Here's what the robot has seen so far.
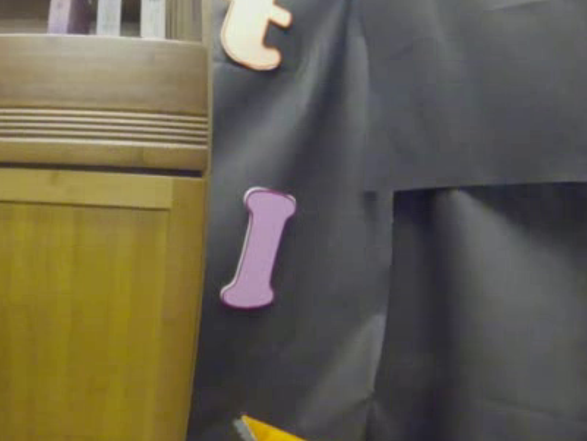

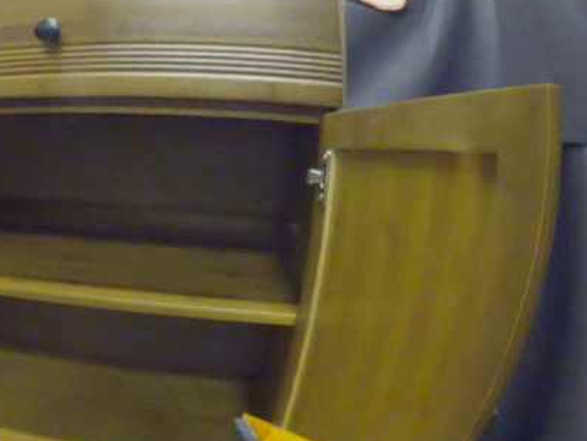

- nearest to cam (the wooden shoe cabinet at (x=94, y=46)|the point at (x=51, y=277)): The wooden shoe cabinet at (x=94, y=46)
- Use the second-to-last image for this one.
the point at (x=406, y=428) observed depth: 0.695 meters
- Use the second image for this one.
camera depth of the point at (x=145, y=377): 0.542 meters
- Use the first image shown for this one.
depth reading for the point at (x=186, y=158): 0.316 meters
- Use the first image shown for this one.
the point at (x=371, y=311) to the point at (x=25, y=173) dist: 0.691 meters
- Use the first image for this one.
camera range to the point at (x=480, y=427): 0.547 meters
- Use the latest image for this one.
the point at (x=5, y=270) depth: 0.335 meters
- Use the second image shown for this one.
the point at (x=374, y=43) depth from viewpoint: 0.705 meters
